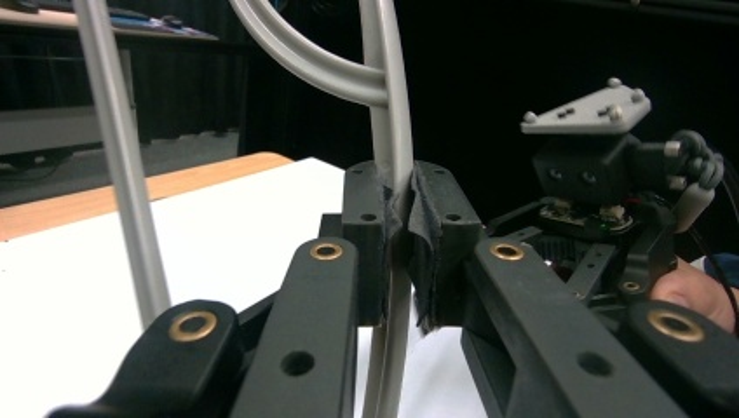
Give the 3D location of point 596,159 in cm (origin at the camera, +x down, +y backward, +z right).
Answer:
(-2.7, -20.1, 12.1)

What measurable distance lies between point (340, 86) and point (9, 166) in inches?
84.14

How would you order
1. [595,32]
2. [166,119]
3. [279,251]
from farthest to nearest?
[166,119] → [595,32] → [279,251]

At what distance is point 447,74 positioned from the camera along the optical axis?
0.97 metres

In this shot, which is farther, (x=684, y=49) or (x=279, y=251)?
(x=684, y=49)

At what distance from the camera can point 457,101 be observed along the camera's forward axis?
38.37 inches

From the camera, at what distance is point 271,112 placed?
4.644 ft

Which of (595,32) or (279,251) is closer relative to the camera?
(279,251)

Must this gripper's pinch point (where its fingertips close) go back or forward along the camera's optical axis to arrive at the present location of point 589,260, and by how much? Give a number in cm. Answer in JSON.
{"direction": "forward", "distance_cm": 7.8}

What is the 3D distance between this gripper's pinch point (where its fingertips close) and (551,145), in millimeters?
162

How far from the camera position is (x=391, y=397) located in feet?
0.34

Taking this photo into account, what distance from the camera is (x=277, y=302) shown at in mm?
63

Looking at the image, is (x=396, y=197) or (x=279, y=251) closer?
(x=396, y=197)

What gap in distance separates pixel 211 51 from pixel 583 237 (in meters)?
1.26

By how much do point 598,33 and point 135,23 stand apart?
1.30 meters

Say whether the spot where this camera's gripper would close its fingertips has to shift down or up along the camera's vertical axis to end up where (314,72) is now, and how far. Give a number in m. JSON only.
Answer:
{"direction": "up", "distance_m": 0.043}

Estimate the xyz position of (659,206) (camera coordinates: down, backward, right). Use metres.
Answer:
(-0.002, -0.205, 0.159)

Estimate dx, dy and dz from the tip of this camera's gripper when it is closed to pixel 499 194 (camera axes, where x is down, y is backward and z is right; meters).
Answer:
(-0.041, -0.856, 0.322)

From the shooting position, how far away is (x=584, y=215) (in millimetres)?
219

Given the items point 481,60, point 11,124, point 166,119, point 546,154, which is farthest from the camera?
point 166,119

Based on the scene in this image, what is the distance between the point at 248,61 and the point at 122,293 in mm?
1196

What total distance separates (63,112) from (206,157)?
777 millimetres

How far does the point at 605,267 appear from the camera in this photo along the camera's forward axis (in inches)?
7.27

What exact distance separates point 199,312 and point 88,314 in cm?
27.4

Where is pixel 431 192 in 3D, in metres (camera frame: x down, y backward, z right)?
(-0.004, -0.096, 0.016)

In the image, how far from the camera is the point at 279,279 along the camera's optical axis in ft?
1.13

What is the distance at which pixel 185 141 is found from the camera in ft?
7.60
